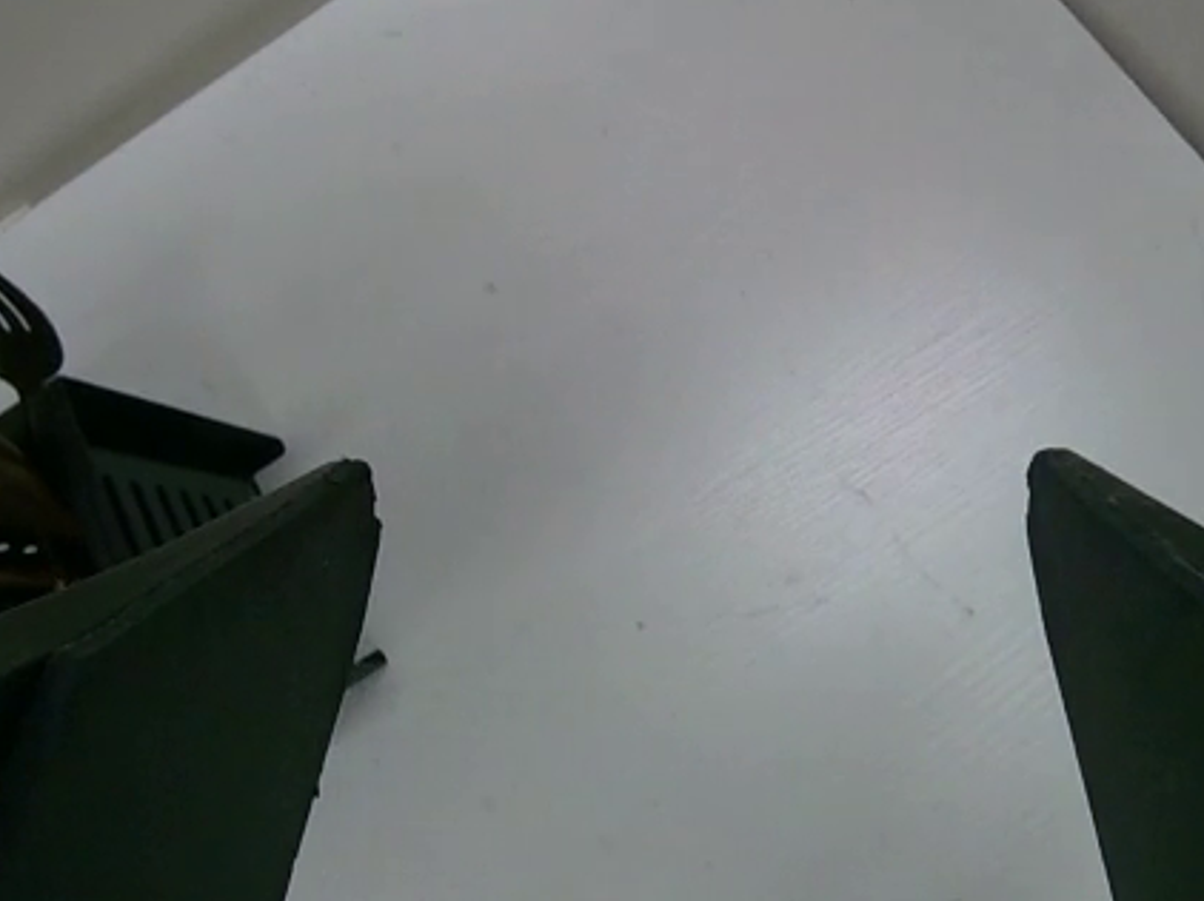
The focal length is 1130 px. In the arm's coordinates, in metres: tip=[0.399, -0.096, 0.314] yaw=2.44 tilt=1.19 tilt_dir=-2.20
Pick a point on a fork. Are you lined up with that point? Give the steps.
Fork: pixel (1, 323)
Where the gripper would land if lowered straight down: (864, 617)
Error right in the picture ≈ -0.232 m
Error up in the picture ≈ 0.075 m
Picture right, in the arm's axes = (cos(yaw), sin(yaw)) = (cos(2.44), sin(2.44)) = (-0.764, 0.645)
Picture up, in the arm's axes = (-sin(yaw), cos(yaw)) = (-0.645, -0.764)
Move = error right · picture right + error up · picture up = -0.232 · (-0.764, 0.645) + 0.075 · (-0.645, -0.764) = (0.129, -0.207) m
Target = tip + move = (0.399, -0.096) + (0.129, -0.207) = (0.528, -0.303) m
Distance to move = √(0.129² + (-0.207)²) = 0.244 m
Lined up (within 0.02 m)? 0.244 ≥ 0.02, so no
